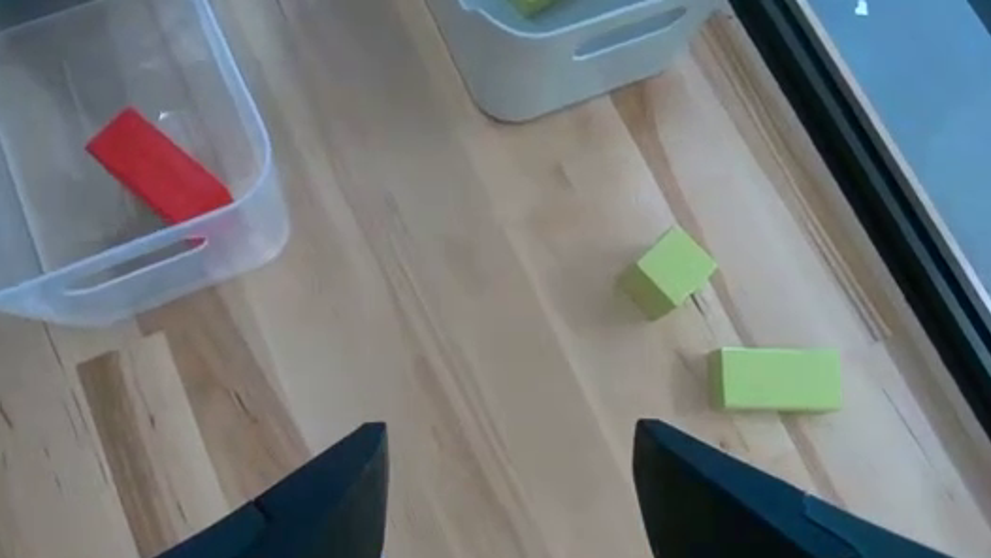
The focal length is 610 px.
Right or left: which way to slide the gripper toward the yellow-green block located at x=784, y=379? Right.
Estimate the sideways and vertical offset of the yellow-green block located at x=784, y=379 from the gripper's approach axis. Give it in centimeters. 14.8 centimeters to the right, then 6.7 centimeters down.
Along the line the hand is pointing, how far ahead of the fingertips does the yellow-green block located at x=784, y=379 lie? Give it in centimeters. 17.7 centimeters.
